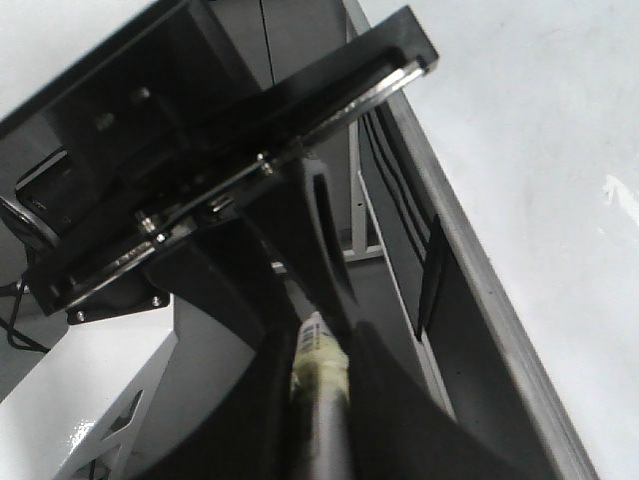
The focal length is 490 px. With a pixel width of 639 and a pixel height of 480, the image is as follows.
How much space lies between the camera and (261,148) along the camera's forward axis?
0.462 ft

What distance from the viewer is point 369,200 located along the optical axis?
95.3 centimetres

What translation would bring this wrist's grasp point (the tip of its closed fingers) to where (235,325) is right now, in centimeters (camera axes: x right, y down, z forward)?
(-2.9, -0.1, 4.0)

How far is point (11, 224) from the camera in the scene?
0.363 metres

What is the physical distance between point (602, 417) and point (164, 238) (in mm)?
240

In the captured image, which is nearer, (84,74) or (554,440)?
(84,74)

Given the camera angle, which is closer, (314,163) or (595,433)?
(314,163)

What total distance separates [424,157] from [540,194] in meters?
0.118

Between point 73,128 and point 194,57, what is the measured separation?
0.139ft

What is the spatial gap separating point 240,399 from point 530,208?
0.291 metres

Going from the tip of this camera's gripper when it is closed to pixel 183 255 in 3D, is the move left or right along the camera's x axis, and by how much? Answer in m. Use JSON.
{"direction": "left", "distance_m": 0.043}

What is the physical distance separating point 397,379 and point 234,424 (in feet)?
0.098

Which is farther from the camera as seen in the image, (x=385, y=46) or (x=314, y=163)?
(x=314, y=163)

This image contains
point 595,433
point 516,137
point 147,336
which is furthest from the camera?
point 147,336

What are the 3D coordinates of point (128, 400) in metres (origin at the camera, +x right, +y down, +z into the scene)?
(-0.180, 0.157, 0.454)

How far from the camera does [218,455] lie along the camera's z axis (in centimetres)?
6.5

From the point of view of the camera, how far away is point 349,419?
89 millimetres

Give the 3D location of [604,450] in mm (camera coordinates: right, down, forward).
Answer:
(142, 112, 250)

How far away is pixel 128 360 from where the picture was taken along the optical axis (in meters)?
0.443

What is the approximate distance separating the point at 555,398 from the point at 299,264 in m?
0.207

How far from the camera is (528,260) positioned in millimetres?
315

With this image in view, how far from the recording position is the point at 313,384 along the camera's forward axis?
0.096 metres

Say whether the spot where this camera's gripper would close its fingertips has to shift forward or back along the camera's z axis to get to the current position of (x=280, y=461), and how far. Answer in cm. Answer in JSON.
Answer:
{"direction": "back", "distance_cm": 4.1}

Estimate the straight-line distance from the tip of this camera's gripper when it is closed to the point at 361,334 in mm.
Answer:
16

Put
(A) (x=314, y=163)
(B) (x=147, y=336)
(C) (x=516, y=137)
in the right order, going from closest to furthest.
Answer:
(A) (x=314, y=163) < (C) (x=516, y=137) < (B) (x=147, y=336)

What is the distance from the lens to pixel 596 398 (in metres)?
0.260

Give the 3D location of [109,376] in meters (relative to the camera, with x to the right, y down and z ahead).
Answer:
(-0.192, 0.131, 0.441)
